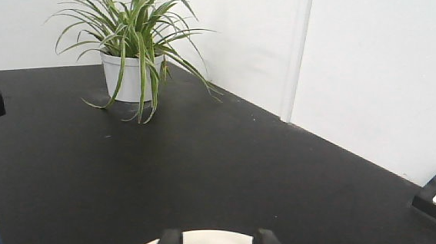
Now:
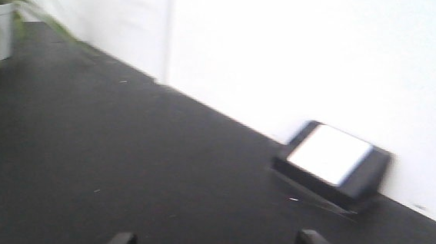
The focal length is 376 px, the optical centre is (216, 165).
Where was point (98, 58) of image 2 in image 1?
[223, 97]
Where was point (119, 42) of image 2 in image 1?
[242, 83]
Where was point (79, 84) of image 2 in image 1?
[219, 123]
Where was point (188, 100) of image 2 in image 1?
[315, 138]
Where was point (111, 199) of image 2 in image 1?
[288, 227]
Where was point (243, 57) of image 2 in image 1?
[377, 104]
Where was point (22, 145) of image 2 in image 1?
[200, 177]
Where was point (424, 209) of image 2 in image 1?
out of view
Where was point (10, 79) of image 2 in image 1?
[164, 118]
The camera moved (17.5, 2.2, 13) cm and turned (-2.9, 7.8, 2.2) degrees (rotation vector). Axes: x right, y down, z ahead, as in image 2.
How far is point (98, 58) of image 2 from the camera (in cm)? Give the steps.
Match in image 1: (223, 97)
Lens distortion: small
With the camera's turn undone = (223, 97) rotated by (2.9, -7.8, -2.2) degrees = (168, 77)
Disparity in x = 168 - 98 = 70 px
Pixels from centre = 168 - 216 = -48 px
Depth = (focal length × move right - pixels from centre × move ahead) / disparity = (376 × 17.5 - (-48) × 13) / 70 = (6580 - (-624)) / 70 = 7204 / 70 = 102.9 cm
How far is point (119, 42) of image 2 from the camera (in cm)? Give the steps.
Match in image 1: (242, 83)
Lens distortion: small
With the camera's turn undone = (242, 83) rotated by (2.9, -7.8, -2.2) degrees = (187, 63)
Disparity in x = 187 - 119 = 68 px
Pixels from centre = 187 - 216 = -29 px
Depth = (focal length × move right - pixels from centre × move ahead) / disparity = (376 × 17.5 - (-29) × 13) / 68 = (6580 - (-377)) / 68 = 6957 / 68 = 102.3 cm
